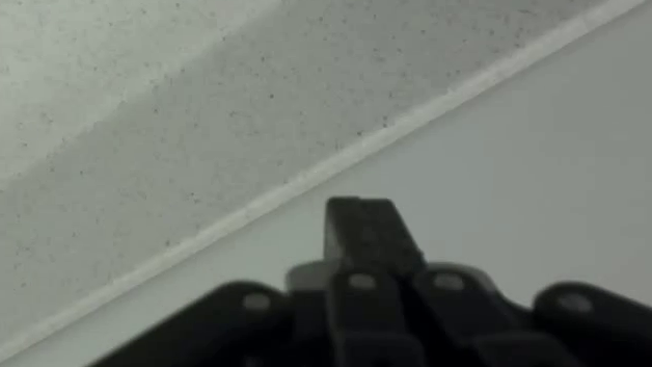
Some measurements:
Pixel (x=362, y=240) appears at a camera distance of 15 centimetres.
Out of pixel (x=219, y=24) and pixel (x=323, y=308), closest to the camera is pixel (x=323, y=308).
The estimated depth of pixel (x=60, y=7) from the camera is 34 centimetres.
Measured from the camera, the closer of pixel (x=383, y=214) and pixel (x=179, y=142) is pixel (x=383, y=214).
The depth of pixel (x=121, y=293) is 38 centimetres.
